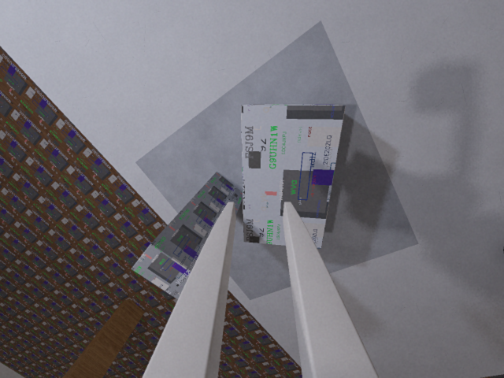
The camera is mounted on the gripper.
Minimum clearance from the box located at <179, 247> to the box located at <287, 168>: 1.2 cm
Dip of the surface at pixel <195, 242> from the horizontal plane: 90°
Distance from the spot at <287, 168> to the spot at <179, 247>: 17.7 cm
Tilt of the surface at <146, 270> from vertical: 90°
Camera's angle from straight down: 25°
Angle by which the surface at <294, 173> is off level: 0°
